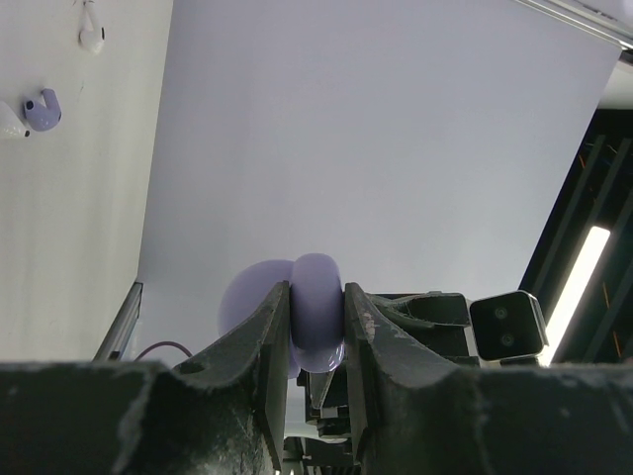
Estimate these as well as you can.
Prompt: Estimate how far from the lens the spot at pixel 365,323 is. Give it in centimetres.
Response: Around 10.0 centimeters

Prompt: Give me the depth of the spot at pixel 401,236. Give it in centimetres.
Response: Around 87.5 centimeters

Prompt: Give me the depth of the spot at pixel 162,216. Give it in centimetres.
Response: Around 73.8 centimeters

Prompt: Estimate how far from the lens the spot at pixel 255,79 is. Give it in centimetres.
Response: Around 70.1 centimeters

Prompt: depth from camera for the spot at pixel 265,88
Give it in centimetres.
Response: Around 70.9 centimeters

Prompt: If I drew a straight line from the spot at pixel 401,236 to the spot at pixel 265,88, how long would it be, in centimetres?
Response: Around 42.5 centimeters

